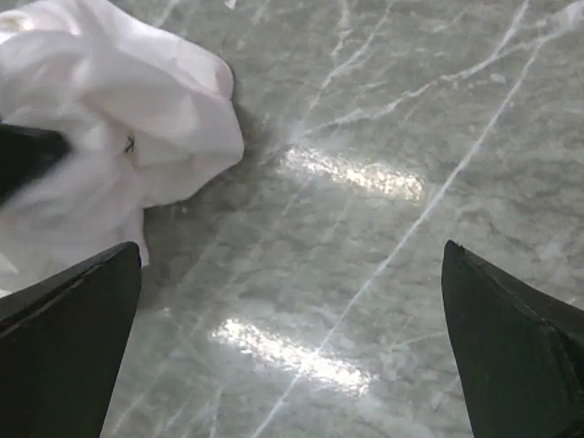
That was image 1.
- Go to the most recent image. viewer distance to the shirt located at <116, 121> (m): 0.302
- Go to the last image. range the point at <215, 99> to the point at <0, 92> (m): 0.123
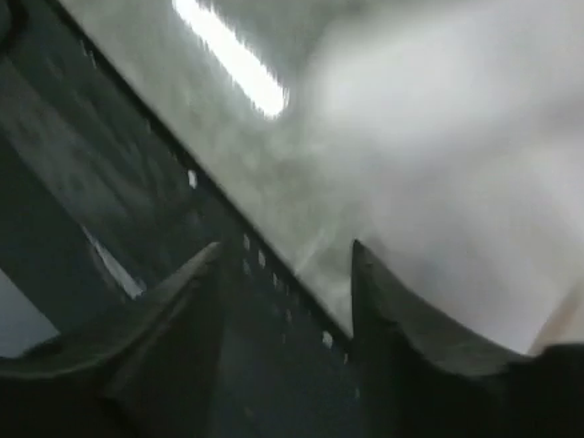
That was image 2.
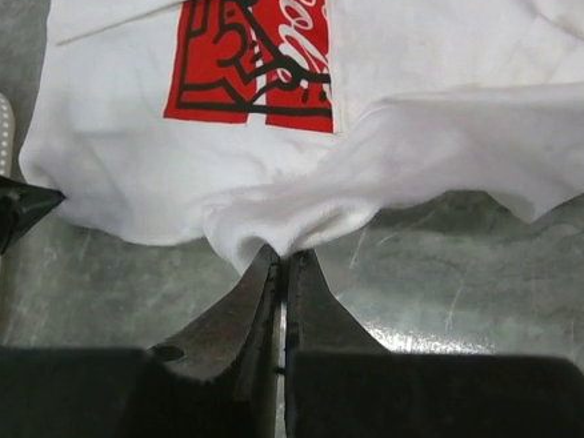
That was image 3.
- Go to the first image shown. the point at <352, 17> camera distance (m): 0.347
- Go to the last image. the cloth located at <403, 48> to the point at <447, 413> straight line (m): 0.354
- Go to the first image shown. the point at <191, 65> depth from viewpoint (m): 0.366
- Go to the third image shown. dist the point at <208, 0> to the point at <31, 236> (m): 0.342
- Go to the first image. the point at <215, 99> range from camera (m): 0.340
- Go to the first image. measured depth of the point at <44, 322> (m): 0.099
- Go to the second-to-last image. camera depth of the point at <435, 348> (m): 0.077
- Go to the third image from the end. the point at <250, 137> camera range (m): 0.370
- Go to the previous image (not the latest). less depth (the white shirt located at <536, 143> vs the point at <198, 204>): white shirt located at <536, 143>
